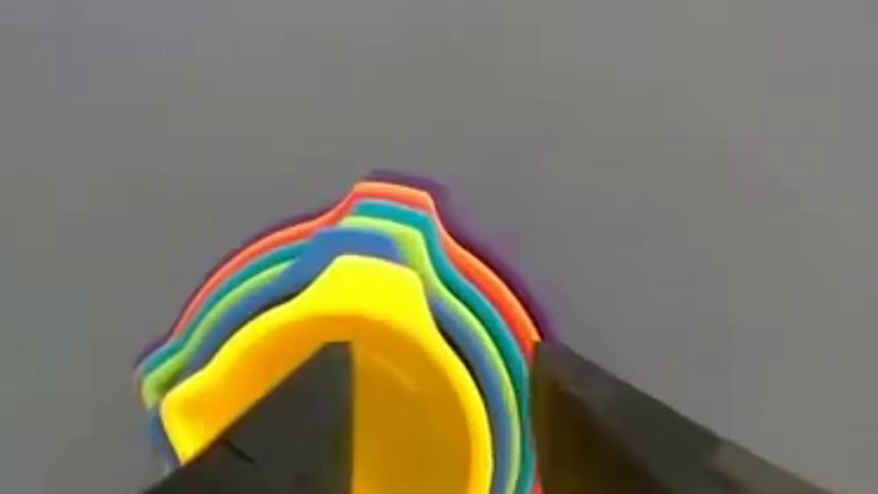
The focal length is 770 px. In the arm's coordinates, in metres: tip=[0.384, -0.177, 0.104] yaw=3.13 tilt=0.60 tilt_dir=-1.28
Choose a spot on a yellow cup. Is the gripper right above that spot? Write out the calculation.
Yellow cup: at (392, 424)
Going straight down, the gripper lands at: (478, 398)
Error right in the image ≈ -0.018 m
Error up in the image ≈ -0.005 m
Image right, in the arm's axes = (cos(yaw), sin(yaw)) = (cos(3.13), sin(3.13)) = (-1.000, 0.012)
Image up, in the arm's axes = (-sin(yaw), cos(yaw)) = (-0.012, -1.000)
Move = error right × image right + error up × image up = -0.018 × (-1.000, 0.012) + (-0.005) × (-0.012, -1.000) = (0.018, 0.005) m
New position = tip + move = (0.384, -0.177) + (0.018, 0.005) = (0.402, -0.172) m
Length of the move = √(0.018² + 0.005²) = 0.019 m
Lined up (within 0.02 m)? 0.019 < 0.02, so yes
